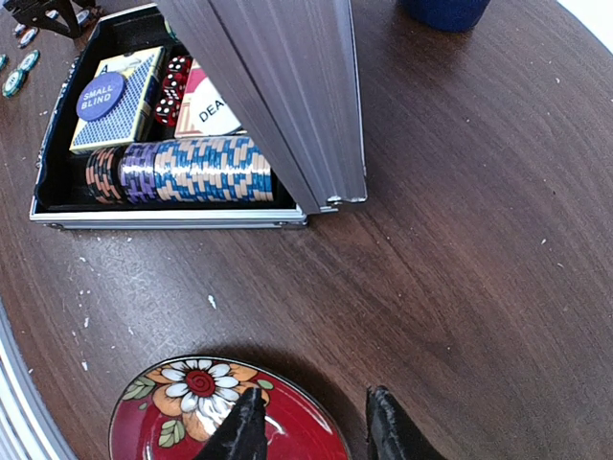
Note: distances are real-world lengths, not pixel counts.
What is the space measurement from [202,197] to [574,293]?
0.265m

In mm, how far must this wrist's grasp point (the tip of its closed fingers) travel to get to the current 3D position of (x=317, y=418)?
81

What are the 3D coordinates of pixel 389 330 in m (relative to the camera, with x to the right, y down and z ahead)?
(0.047, 0.062, 0.185)

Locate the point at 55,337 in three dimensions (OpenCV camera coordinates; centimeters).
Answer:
(-19.8, 8.5, 18.6)

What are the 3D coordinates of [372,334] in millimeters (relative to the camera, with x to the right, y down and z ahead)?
(36, 64, 185)

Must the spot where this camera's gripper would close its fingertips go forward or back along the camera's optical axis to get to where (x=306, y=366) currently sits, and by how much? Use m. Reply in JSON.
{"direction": "forward", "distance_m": 0.089}

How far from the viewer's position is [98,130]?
0.199 metres

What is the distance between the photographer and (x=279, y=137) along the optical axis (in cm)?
9.2

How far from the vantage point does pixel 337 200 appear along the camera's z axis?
145 millimetres

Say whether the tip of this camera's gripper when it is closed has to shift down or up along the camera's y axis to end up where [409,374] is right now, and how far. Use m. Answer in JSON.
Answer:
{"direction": "down", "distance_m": 0.035}

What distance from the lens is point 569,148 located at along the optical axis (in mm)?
212

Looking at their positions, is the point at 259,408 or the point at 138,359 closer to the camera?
the point at 259,408

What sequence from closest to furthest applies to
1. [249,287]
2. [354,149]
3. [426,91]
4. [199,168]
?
[354,149], [199,168], [249,287], [426,91]

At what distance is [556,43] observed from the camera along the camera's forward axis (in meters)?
0.243

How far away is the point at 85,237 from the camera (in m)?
0.205

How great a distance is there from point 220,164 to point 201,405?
143 millimetres

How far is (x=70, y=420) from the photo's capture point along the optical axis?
0.560 ft

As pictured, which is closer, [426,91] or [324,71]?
[324,71]

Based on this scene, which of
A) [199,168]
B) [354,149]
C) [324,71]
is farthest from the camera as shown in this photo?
[199,168]

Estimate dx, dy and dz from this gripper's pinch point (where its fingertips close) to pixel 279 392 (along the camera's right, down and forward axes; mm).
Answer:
(-19, 37, 71)

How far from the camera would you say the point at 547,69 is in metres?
0.232

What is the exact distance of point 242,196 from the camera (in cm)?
17.4

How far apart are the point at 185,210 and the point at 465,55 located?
25.7 centimetres

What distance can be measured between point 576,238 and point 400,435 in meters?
0.229

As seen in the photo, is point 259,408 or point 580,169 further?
point 580,169

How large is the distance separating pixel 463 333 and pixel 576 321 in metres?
0.101

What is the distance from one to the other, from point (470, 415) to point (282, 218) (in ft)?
0.568
